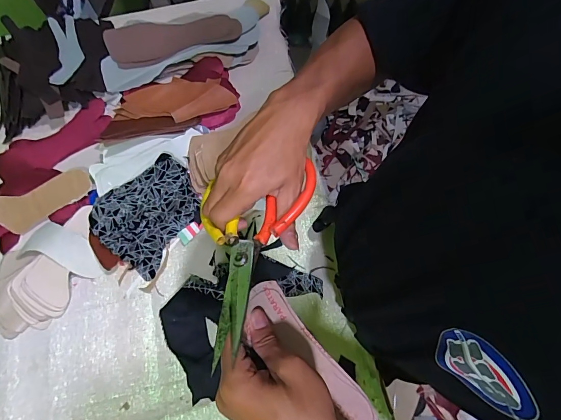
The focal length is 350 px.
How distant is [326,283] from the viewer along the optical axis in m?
0.583

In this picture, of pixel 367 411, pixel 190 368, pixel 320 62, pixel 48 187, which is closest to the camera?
pixel 367 411

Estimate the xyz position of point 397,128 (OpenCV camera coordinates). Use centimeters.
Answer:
(46.8, -32.5, 141.5)

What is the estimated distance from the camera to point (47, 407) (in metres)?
0.526

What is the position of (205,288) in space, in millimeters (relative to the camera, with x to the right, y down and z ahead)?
(-120, 125, 566)

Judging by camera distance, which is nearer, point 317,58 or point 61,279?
point 317,58

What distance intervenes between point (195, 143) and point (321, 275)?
310mm

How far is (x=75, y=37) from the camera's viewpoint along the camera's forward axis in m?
0.665

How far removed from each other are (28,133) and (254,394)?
0.679 meters

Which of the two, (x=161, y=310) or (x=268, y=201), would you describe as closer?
(x=268, y=201)

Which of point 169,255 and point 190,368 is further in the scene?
point 169,255

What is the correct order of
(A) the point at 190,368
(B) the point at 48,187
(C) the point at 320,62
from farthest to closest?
(B) the point at 48,187 > (A) the point at 190,368 > (C) the point at 320,62

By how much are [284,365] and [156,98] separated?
0.542 meters

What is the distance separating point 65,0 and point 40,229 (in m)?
1.012

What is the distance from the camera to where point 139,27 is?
0.698 meters

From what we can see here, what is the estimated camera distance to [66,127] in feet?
2.179

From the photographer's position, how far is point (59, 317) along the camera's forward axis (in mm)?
567

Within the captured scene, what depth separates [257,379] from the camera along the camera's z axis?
24.9 cm

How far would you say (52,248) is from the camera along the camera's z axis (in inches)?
22.62

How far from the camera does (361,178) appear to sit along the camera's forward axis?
138.2 cm

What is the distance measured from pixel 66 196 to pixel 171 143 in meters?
0.200

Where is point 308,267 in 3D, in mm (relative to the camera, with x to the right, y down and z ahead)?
(47, 97, 593)

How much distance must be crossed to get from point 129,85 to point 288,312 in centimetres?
56.2
